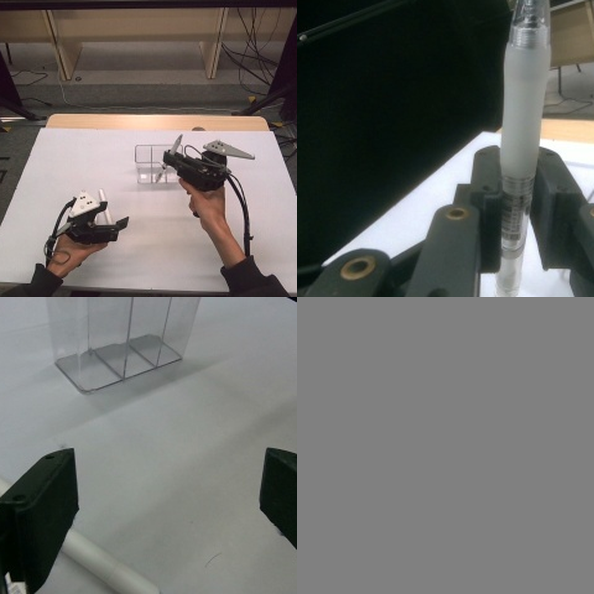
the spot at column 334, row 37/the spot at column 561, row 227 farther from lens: the spot at column 334, row 37
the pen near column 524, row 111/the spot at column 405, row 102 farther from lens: the spot at column 405, row 102
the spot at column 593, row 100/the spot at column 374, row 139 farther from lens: the spot at column 593, row 100
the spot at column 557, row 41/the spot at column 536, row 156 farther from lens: the spot at column 557, row 41
